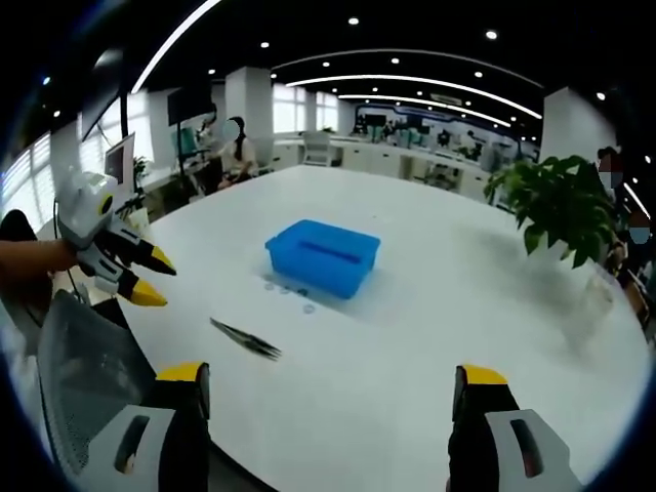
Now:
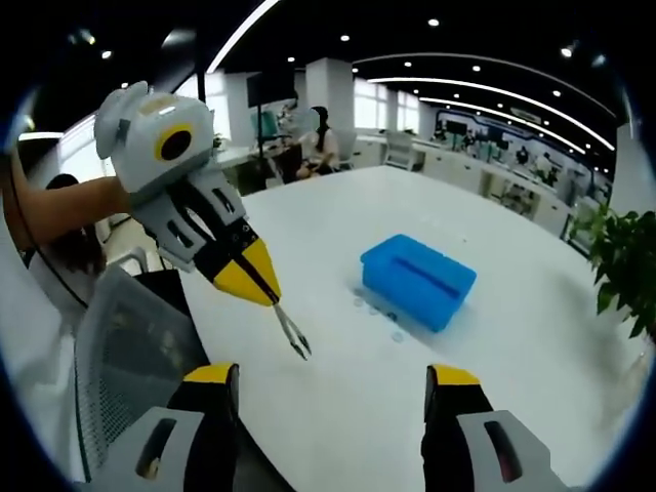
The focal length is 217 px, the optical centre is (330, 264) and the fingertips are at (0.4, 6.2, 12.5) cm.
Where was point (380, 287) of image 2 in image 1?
[288, 269]
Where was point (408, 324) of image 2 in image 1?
[319, 296]
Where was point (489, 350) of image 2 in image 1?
[407, 305]
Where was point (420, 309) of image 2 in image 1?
[328, 280]
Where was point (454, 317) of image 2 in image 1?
[365, 282]
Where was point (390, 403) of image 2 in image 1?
[309, 368]
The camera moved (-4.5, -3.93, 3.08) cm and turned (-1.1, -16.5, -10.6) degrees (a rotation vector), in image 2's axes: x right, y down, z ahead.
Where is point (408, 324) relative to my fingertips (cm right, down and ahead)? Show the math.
In image 1: (319, 296)
Lens distortion: too large to triangulate
Depth ≈ 29.1 cm
Right of the camera ≈ 11.2 cm
Down from the camera ≈ 8.7 cm
From the fingertips = (right, down, depth) − fingertips = (11.2, 8.7, 29.1) − (0.4, 6.2, 12.5) = (10.8, 2.5, 16.6) cm
Would the fingertips close on that exact spot? no
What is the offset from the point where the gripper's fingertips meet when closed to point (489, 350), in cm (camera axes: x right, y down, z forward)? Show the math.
In image 1: (407, 305)
Lens distortion: too large to triangulate
Depth ≈ 23.9 cm
Right of the camera ≈ 23.5 cm
Down from the camera ≈ 12.7 cm
From the fingertips = (right, down, depth) − fingertips = (23.5, 12.7, 23.9) − (0.4, 6.2, 12.5) = (23.1, 6.5, 11.4) cm
Would the fingertips close on that exact spot? no
